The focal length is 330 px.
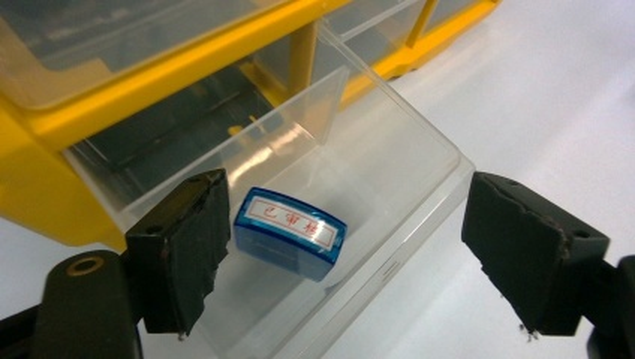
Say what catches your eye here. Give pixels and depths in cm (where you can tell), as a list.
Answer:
- small blue stamp-like block (291, 231): 13.2 cm
- clear plastic drawer (390, 172)

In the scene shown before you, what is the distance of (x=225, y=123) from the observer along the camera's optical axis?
8.81 inches

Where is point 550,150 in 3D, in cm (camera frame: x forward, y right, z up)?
(27.6, 19.9, 2.5)

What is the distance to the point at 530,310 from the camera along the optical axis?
0.241ft

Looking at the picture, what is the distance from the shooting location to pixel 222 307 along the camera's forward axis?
0.189 meters

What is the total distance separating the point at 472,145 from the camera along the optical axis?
266 millimetres

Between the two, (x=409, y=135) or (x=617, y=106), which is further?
(x=617, y=106)

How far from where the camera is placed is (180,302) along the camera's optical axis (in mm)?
70

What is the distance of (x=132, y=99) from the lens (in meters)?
0.109

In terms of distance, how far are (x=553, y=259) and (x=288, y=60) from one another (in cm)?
16.2

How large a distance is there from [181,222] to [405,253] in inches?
3.08

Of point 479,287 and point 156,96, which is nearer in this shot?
point 156,96

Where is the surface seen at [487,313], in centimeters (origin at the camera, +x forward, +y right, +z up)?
(21.1, 11.1, -8.7)

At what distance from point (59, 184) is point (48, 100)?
2.8 cm

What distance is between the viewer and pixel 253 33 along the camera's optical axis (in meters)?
0.125

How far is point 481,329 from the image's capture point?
8.11 inches

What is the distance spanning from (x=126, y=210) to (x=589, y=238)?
125mm

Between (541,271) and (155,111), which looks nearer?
(541,271)
